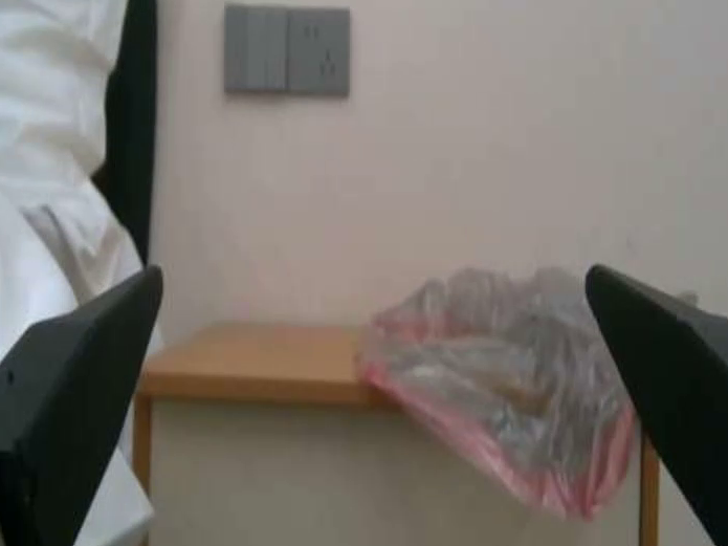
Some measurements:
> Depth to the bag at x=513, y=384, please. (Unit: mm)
Depth: 327 millimeters.
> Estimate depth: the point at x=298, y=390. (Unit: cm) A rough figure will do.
35 centimeters from the camera.
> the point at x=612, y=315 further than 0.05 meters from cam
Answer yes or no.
Yes.
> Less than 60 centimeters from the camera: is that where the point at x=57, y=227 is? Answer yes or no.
Yes.
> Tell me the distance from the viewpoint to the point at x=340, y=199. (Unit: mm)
Depth: 720 millimeters.
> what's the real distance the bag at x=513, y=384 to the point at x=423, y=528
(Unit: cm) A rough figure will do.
Somewhere around 11 centimeters.
